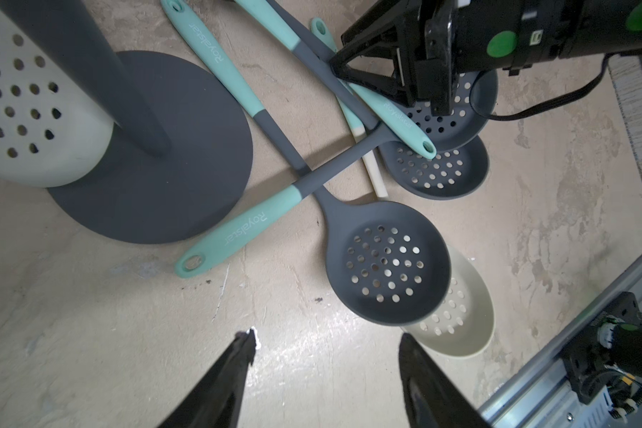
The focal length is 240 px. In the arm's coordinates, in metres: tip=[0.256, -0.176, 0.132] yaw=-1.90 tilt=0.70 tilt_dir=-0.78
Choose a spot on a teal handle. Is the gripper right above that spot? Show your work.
Teal handle: pixel (238, 230)
Where the gripper would land: (278, 292)
Error right in the image ≈ -0.034 m
Error up in the image ≈ 0.046 m
Image right, in the arm's axes = (cos(yaw), sin(yaw)) = (cos(-1.90), sin(-1.90)) = (-0.323, -0.946)
Image up, in the arm's axes = (-sin(yaw), cos(yaw)) = (0.946, -0.323)
Move = error right * image right + error up * image up = -0.034 * (-0.323, -0.946) + 0.046 * (0.946, -0.323) = (0.054, 0.017) m
Target = tip + move = (0.256, -0.176) + (0.054, 0.017) = (0.310, -0.159) m
Length of the move = sqrt(0.054^2 + 0.017^2) = 0.057 m
Lined up (within 0.02 m)? 0.057 >= 0.02, so no
